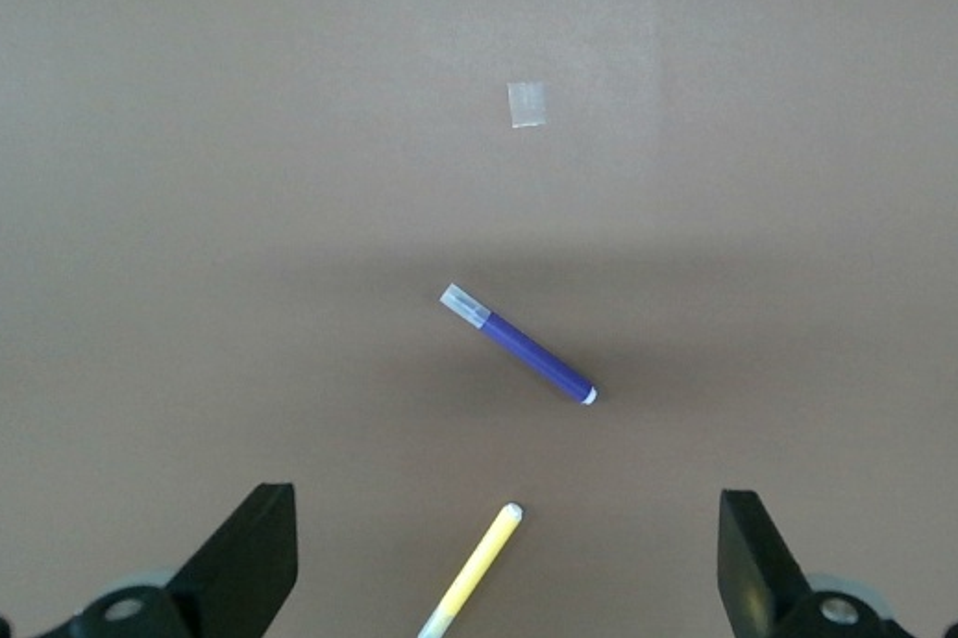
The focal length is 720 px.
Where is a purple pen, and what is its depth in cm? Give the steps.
Position in the image: (457, 298)
Edges: (446, 292), (595, 399)
Span in pixels = sqrt((595 - 446)^2 + (399 - 292)^2) = 183 px
Real span ≈ 13.2 cm
Distance = focal length * real span / span in pixels = 720 * 13.2 / 183 = 51.9 cm
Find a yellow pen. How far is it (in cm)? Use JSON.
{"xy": [505, 522], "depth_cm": 52.6}
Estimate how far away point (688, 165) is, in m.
0.501
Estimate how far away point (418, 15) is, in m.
0.488
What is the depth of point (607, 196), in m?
0.504
